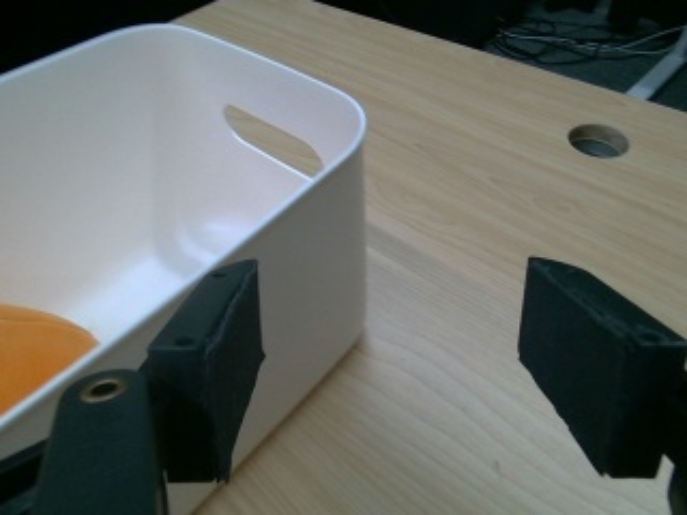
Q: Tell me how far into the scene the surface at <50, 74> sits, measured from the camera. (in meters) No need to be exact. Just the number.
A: 0.24
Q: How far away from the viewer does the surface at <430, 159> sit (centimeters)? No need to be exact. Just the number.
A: 40
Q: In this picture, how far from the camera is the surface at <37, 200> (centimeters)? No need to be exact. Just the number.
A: 27
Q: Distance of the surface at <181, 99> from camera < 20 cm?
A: No
